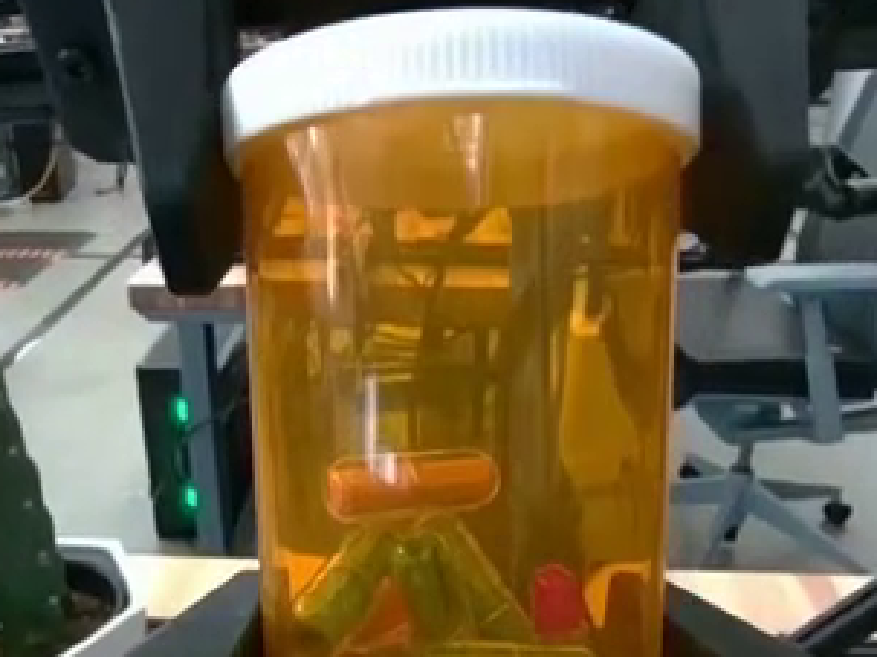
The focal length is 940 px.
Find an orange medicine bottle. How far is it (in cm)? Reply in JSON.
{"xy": [461, 143], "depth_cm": 7.7}
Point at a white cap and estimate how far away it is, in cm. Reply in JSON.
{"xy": [467, 53], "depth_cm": 7.6}
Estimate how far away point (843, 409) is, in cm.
196.0
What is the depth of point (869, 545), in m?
2.360
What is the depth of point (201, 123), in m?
0.092
